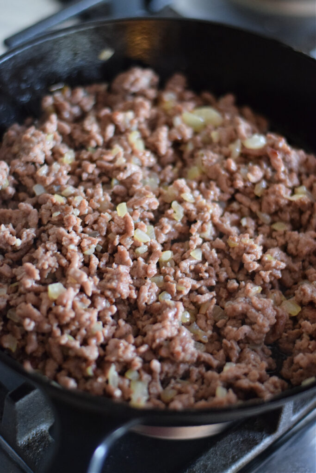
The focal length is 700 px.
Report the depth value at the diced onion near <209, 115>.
18.1 inches
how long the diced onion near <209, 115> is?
0.8 inches
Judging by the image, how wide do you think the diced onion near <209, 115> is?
0.4 inches
